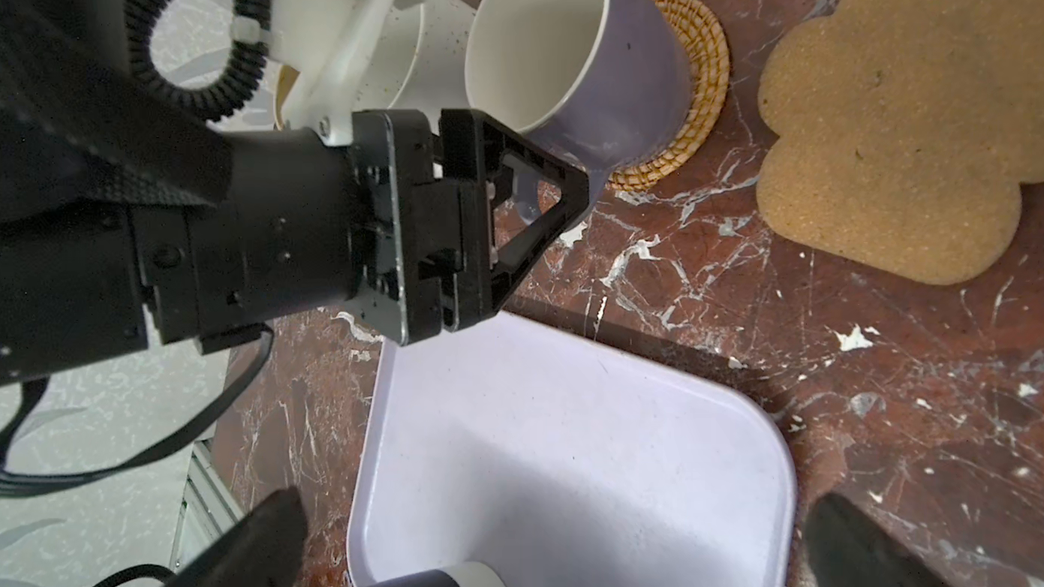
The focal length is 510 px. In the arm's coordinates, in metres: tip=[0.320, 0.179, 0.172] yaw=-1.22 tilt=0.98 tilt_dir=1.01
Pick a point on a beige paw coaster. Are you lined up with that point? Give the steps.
Beige paw coaster: pixel (940, 106)
Spot straight below the gripper: (805, 428)
Error right in the picture ~ 0.064 m
Error up in the picture ~ 0.113 m
Picture right, in the arm's axes = (cos(yaw), sin(yaw)) = (cos(-1.22), sin(-1.22)) = (0.344, -0.939)
Picture up, in the arm's axes = (-sin(yaw), cos(yaw)) = (0.939, 0.344)
Move = error right * picture right + error up * picture up = 0.064 * (0.344, -0.939) + 0.113 * (0.939, 0.344) = (0.128, -0.021) m
Goal = tip + move = (0.320, 0.179) + (0.128, -0.021) = (0.448, 0.158) m
Distance to move = sqrt(0.128**2 + (-0.021)**2) = 0.130 m
Lined up (within 0.02 m)? 0.130 >= 0.02, so no
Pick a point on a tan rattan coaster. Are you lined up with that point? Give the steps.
Tan rattan coaster: pixel (699, 58)
Spot straight below the gripper: (805, 428)
Error right in the picture ~ -0.029 m
Error up in the picture ~ 0.171 m
Picture right, in the arm's axes = (cos(yaw), sin(yaw)) = (cos(-1.22), sin(-1.22)) = (0.344, -0.939)
Picture up, in the arm's axes = (-sin(yaw), cos(yaw)) = (0.939, 0.344)
Move = error right * picture right + error up * picture up = -0.029 * (0.344, -0.939) + 0.171 * (0.939, 0.344) = (0.151, 0.086) m
Goal = tip + move = (0.320, 0.179) + (0.151, 0.086) = (0.471, 0.265) m
Distance to move = sqrt(0.151**2 + 0.086**2) = 0.174 m
Lined up (within 0.02 m)? 0.174 >= 0.02, so no
